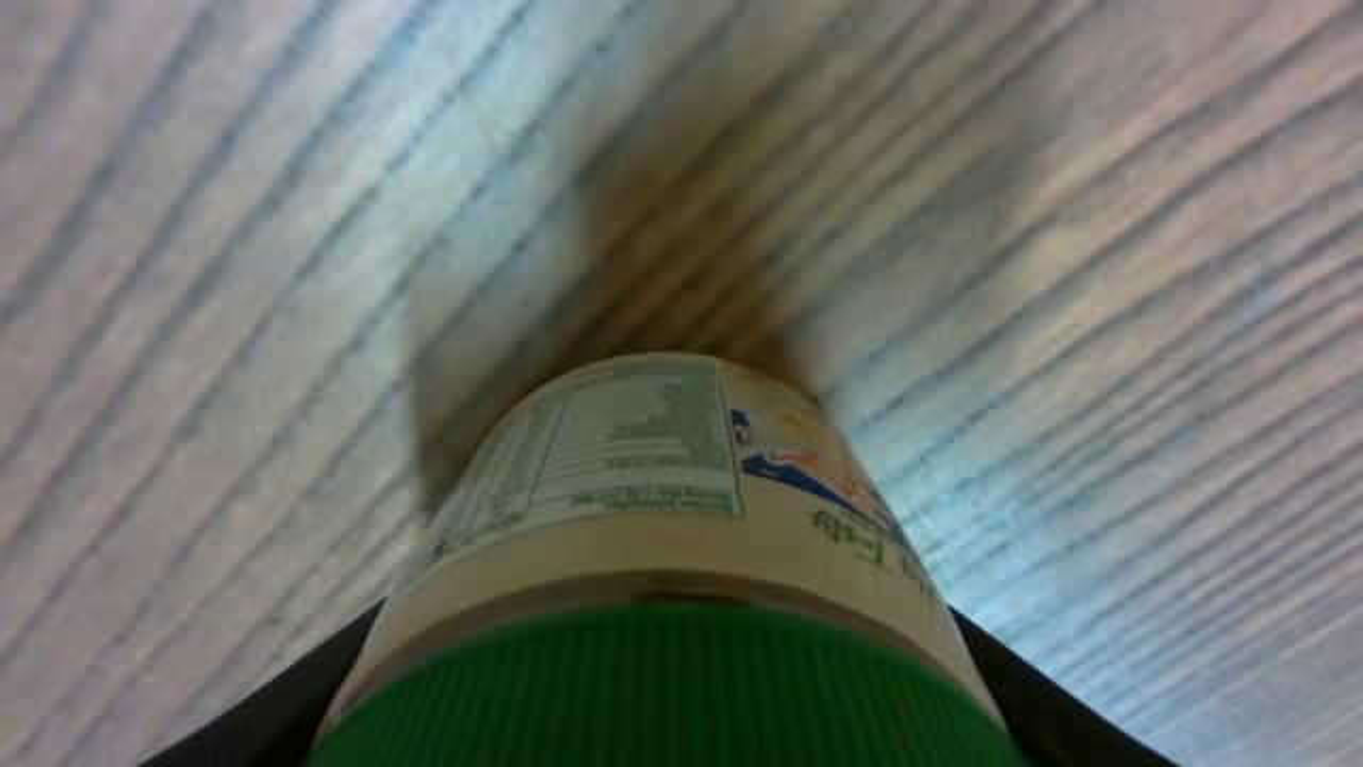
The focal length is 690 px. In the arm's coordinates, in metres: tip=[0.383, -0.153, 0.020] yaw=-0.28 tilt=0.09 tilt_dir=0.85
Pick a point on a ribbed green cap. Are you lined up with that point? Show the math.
Ribbed green cap: pixel (646, 682)
Where the gripper would land: (669, 533)
Error right in the image ≈ -0.003 m
Error up in the image ≈ 0.026 m, after correcting for the viewing angle (in raw pixels, the point is below the landing spot)
Image right, in the arm's axes = (cos(yaw), sin(yaw)) = (cos(-0.28), sin(-0.28)) = (0.961, -0.276)
Image up, in the arm's axes = (-sin(yaw), cos(yaw)) = (0.276, 0.961)
Move = error right * image right + error up * image up = -0.003 * (0.961, -0.276) + 0.026 * (0.276, 0.961) = (0.004, 0.026) m
New position = tip + move = (0.383, -0.153) + (0.004, 0.026) = (0.387, -0.127) m
Length of the move = sqrt(0.004^2 + 0.026^2) = 0.026 m
Lined up (within 0.02 m)? 0.026 >= 0.02, so no
